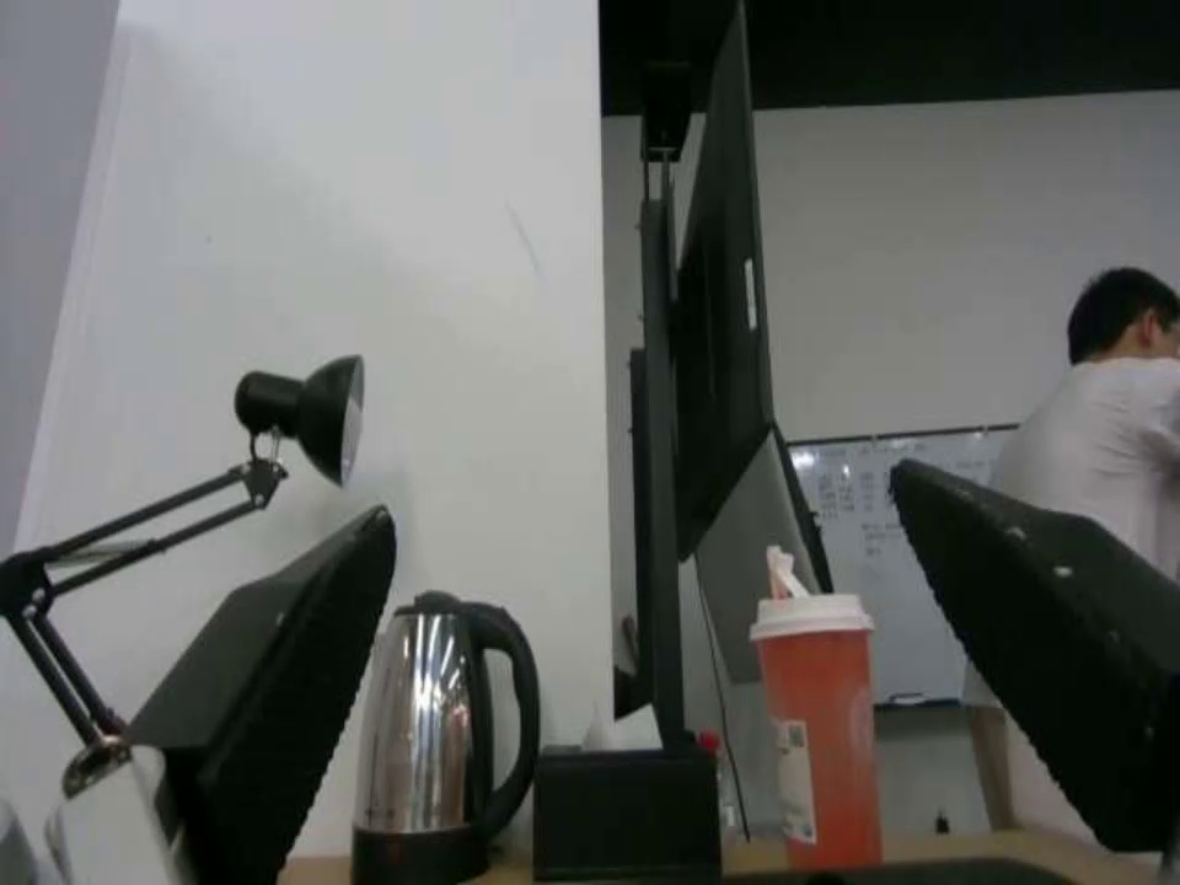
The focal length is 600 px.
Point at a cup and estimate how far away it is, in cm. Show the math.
Position in the image: (819, 724)
Opposite edges: (767, 710), (871, 705)
Apparent size = sqrt((871 - 767)**2 + (710 - 705)**2) = 104 px
Actual size ~ 7.0 cm
Distance from the camera = focal length * actual size / apparent size = 600 * 7.0 / 104 = 40.4 cm
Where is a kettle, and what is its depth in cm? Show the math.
Position in the image: (438, 731)
Opposite edges: (360, 735), (540, 748)
Apparent size = sqrt((540 - 360)**2 + (748 - 735)**2) = 180 px
Actual size ~ 20.0 cm
Distance from the camera = focal length * actual size / apparent size = 600 * 20.0 / 180 = 66.7 cm
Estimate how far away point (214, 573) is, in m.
0.825
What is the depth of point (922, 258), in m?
3.010
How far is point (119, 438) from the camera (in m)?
0.858
